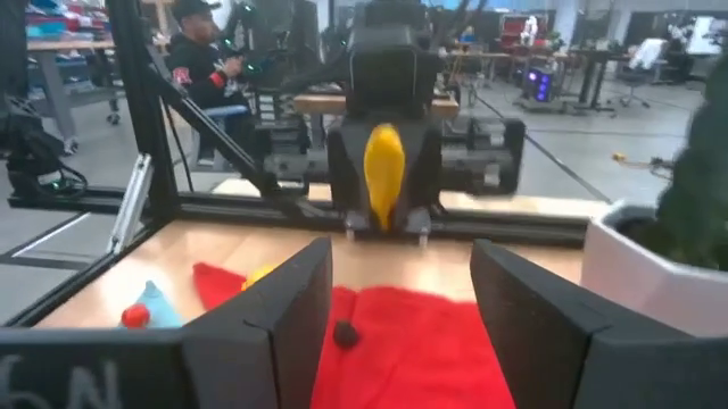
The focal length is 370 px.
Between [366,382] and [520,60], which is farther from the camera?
[520,60]

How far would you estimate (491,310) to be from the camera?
0.302 ft

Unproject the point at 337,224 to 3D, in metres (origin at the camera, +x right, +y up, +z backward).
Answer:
(-0.038, -0.034, -0.563)

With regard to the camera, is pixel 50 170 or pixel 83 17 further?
pixel 83 17

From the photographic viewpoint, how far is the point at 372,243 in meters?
0.540

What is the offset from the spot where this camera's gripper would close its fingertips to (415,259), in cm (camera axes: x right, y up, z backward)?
(6.2, -6.0, -39.4)

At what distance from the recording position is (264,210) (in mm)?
590

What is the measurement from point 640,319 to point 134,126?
2.053 feet

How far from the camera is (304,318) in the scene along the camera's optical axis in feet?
0.268

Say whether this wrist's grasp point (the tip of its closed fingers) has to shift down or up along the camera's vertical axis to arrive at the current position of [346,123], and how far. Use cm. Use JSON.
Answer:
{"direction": "up", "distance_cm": 7.5}

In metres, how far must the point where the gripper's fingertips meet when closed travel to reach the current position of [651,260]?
0.236

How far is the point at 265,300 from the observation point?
0.070 meters

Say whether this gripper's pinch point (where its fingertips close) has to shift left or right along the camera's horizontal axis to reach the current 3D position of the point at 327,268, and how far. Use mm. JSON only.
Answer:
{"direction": "left", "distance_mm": 20}

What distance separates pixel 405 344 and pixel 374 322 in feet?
0.134

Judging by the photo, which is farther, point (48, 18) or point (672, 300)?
point (48, 18)

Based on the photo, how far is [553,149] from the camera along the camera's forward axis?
3875 millimetres

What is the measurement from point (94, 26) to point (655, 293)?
4.904 meters

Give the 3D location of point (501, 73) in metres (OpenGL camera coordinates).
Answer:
(1.898, 1.764, -5.034)

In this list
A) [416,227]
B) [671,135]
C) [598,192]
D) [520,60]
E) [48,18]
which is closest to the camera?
[416,227]

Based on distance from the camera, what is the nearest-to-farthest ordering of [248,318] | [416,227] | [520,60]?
[248,318]
[416,227]
[520,60]

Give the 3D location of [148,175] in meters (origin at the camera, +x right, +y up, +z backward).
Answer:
(-0.324, 0.040, -0.555)

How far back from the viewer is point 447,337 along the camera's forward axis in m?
0.364

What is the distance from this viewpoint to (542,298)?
0.071 metres

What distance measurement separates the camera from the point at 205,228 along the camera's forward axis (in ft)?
1.882

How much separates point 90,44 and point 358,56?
177.40 inches

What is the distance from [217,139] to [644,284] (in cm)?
52.0

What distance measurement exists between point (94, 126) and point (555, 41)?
19.014 feet
